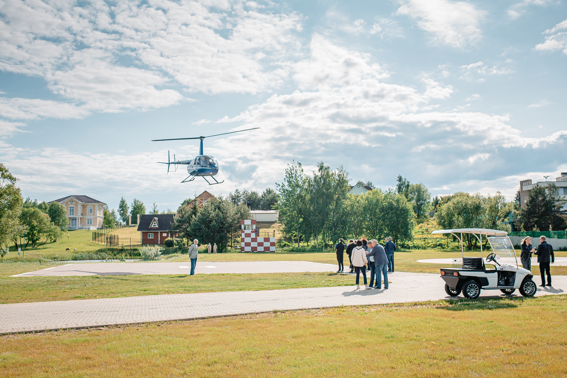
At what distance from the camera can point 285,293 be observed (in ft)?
39.5

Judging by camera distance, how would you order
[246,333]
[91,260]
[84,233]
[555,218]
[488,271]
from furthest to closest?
1. [84,233]
2. [555,218]
3. [91,260]
4. [488,271]
5. [246,333]

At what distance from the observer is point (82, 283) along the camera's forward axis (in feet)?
48.3

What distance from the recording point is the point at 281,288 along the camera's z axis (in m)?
13.3

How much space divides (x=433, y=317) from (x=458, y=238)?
5285 mm

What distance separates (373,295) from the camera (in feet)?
38.5

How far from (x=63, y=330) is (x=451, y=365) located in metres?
7.13

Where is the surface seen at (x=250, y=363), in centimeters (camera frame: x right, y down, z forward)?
(-47, 246, 529)

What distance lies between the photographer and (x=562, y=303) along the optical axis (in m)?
9.88

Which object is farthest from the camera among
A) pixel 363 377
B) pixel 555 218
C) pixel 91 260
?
pixel 555 218

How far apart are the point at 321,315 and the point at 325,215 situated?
43290 mm

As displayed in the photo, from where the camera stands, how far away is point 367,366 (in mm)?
5145

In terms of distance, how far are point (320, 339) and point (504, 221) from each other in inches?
1997

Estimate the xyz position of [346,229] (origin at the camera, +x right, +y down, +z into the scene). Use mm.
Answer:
(8751, 5657, 51938)

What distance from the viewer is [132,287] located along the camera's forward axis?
13.7 meters

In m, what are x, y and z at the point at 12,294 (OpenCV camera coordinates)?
(-8.82, 3.42, 12.21)

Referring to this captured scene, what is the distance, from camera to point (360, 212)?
51.8 meters

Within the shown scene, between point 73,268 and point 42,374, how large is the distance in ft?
61.6

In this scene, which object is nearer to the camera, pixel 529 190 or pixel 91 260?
pixel 91 260

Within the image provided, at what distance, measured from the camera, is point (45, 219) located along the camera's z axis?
2219 inches

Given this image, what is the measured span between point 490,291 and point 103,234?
67.4 metres

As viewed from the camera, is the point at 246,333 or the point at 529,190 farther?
the point at 529,190
